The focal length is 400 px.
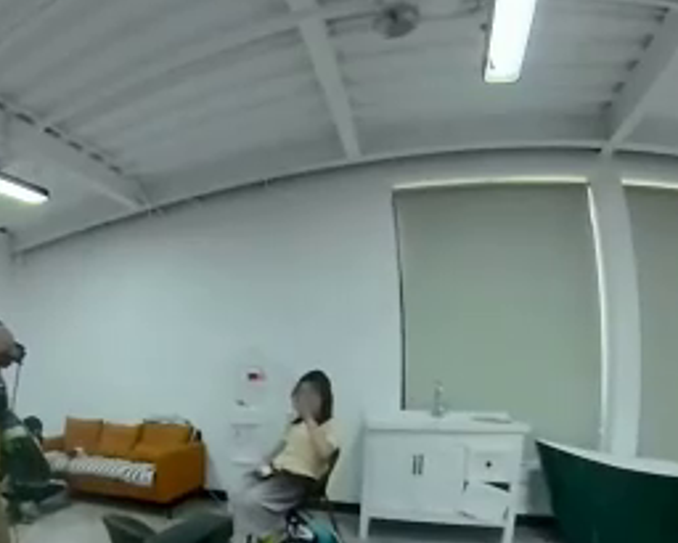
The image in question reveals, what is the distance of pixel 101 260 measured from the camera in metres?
3.572

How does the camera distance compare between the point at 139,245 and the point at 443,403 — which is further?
the point at 139,245

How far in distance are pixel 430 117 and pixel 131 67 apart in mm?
1989

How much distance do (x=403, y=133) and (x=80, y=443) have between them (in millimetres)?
3792

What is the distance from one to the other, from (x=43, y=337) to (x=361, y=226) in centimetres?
333.2

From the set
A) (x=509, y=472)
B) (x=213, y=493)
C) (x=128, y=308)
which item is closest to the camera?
(x=509, y=472)

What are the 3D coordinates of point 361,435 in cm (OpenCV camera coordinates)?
(21.6, 120.6, 292.3)

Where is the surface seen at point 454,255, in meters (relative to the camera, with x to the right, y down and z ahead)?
(0.865, -0.136, 3.250)

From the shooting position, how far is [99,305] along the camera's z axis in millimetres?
3444

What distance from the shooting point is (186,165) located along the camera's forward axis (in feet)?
10.896

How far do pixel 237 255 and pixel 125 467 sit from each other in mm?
1984

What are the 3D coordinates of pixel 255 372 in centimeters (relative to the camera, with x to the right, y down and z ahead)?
(-61.4, 74.6, 295.7)

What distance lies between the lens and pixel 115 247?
3587 millimetres

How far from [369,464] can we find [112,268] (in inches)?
115.70

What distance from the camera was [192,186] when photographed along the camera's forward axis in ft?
11.162

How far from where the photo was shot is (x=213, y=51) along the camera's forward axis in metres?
2.203

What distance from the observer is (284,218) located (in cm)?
344.0

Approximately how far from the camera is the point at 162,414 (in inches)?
121.35

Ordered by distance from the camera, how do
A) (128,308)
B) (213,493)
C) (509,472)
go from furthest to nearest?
1. (128,308)
2. (213,493)
3. (509,472)

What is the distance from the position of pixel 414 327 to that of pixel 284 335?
995 mm

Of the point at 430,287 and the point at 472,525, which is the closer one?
the point at 472,525

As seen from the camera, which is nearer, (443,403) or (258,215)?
(443,403)

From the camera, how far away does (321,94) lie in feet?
9.004
